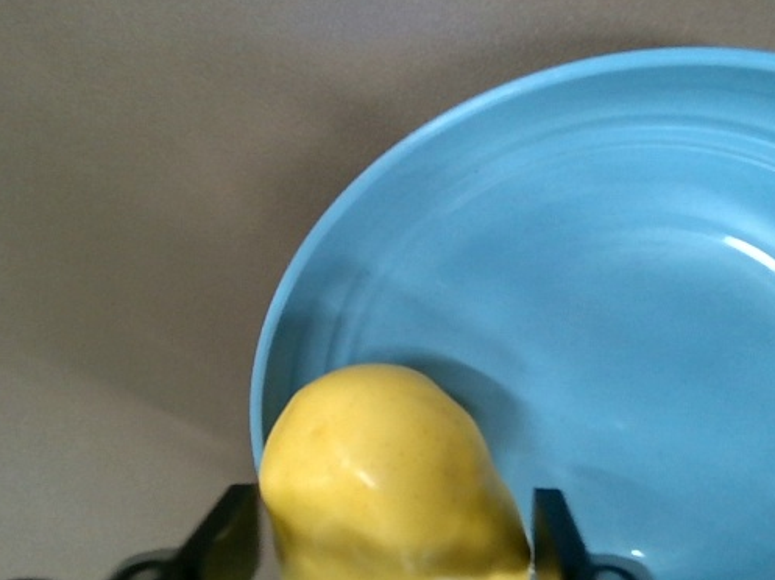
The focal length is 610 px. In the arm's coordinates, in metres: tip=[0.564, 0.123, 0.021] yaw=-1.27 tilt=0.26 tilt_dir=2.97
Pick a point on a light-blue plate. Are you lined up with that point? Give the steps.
Light-blue plate: pixel (655, 258)
Where the gripper would land: (399, 512)
Error right in the image ≈ 0.065 m
Error up in the image ≈ 0.068 m
Image right, in the arm's axes = (cos(yaw), sin(yaw)) = (cos(-1.27), sin(-1.27)) = (0.296, -0.955)
Image up, in the arm's axes = (-sin(yaw), cos(yaw)) = (0.955, 0.296)
Move = error right × image right + error up × image up = 0.065 × (0.296, -0.955) + 0.068 × (0.955, 0.296) = (0.084, -0.042) m
Goal = tip + move = (0.564, 0.123) + (0.084, -0.042) = (0.648, 0.081) m
Length of the move = √(0.084² + (-0.042)²) = 0.094 m
Lined up (within 0.02 m)? 0.094 ≥ 0.02, so no
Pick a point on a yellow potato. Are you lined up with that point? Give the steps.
Yellow potato: pixel (401, 548)
Where the gripper would land: (399, 512)
Error right in the image ≈ 0.006 m
Error up in the image ≈ 0.016 m, ignoring height (the point only appears below the landing spot because of the viewpoint)
Image right, in the arm's axes = (cos(yaw), sin(yaw)) = (cos(-1.27), sin(-1.27)) = (0.296, -0.955)
Image up, in the arm's axes = (-sin(yaw), cos(yaw)) = (0.955, 0.296)
Move = error right × image right + error up × image up = 0.006 × (0.296, -0.955) + 0.016 × (0.955, 0.296) = (0.017, -0.001) m
Goal = tip + move = (0.564, 0.123) + (0.017, -0.001) = (0.581, 0.122) m
Length of the move = √(0.017² + (-0.001)²) = 0.017 m
Lined up (within 0.02 m)? 0.017 < 0.02, so yes
